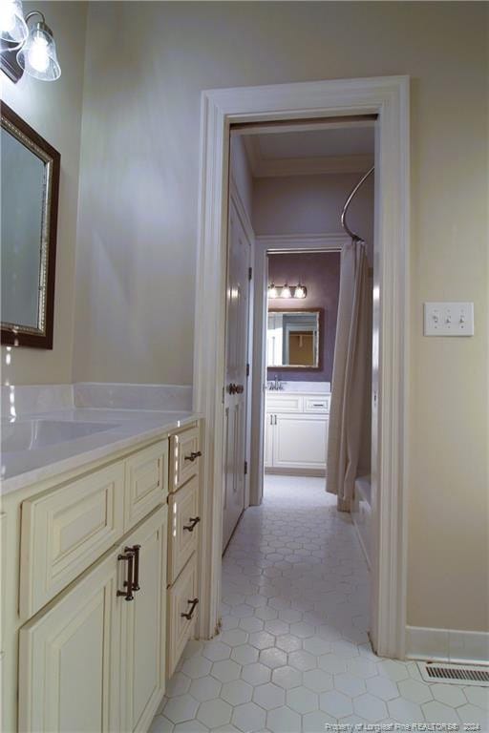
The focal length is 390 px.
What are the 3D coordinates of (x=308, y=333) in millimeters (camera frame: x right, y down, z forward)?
(728, -378, 4461)

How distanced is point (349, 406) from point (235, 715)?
79.1 inches

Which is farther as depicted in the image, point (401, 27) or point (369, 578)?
point (369, 578)

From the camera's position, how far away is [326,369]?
4.37 meters

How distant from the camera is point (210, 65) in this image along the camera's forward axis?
1562 millimetres

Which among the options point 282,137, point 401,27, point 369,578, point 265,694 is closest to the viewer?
point 265,694

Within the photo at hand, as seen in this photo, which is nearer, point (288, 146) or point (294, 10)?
point (294, 10)

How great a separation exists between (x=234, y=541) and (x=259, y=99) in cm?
228

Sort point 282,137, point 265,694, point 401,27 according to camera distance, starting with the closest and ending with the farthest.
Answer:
point 265,694, point 401,27, point 282,137

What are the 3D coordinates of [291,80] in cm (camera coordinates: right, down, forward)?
(18, -112, 152)

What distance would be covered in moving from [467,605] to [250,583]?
36.8 inches

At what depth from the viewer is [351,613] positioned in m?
1.67

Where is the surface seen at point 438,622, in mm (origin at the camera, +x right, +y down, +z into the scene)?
(702, 926, 1405)

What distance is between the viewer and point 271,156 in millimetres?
2908

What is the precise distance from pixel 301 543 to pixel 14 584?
209 centimetres

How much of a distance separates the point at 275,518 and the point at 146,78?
2616mm

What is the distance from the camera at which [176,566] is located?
3.87 feet

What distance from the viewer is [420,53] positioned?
1.46 metres

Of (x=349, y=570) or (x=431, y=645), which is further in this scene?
(x=349, y=570)

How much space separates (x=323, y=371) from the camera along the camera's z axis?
14.4ft

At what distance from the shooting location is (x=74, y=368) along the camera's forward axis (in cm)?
158

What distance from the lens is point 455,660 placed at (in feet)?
4.52

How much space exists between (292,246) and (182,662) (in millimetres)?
2653
